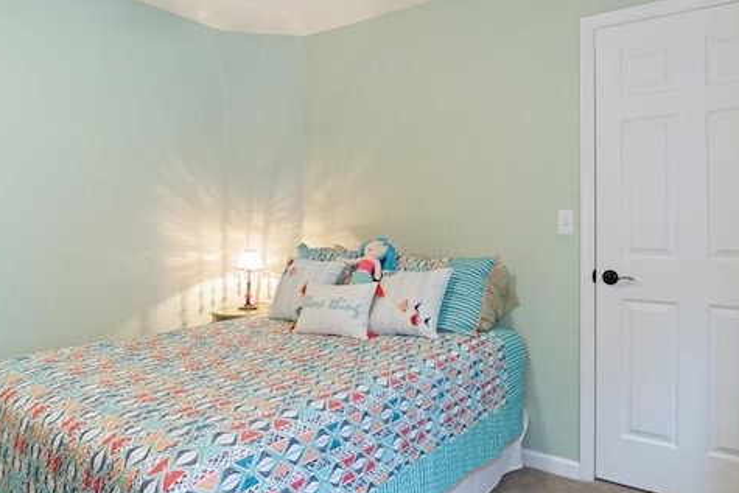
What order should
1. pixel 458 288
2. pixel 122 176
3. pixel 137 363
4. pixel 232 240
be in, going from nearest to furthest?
pixel 137 363 < pixel 458 288 < pixel 122 176 < pixel 232 240

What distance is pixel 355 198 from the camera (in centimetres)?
325

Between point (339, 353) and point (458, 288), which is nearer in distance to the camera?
point (339, 353)

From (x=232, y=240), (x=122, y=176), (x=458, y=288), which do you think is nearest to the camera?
(x=458, y=288)

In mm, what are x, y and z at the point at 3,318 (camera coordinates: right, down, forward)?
(-1678, 329, 2513)

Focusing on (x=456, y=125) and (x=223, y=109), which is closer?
(x=456, y=125)

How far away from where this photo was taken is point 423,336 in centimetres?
223

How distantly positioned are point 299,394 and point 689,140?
6.09ft

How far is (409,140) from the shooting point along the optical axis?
301cm

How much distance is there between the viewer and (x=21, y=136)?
8.38 ft

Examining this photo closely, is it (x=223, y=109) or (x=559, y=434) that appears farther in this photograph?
(x=223, y=109)

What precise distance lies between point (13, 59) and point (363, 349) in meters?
2.10

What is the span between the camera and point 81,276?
278cm

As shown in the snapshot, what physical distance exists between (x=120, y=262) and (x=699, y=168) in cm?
283

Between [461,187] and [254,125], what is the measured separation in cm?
148

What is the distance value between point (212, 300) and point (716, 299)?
8.87 feet

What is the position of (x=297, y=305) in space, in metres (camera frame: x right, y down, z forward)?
(-0.34, 0.28, 2.60)

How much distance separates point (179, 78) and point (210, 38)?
373mm

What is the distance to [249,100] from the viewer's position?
3486 mm

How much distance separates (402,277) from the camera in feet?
7.89

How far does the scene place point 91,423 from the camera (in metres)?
1.32

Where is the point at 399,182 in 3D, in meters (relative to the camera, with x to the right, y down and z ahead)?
(0.17, -0.36, 3.06)

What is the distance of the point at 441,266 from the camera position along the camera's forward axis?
2.53 meters
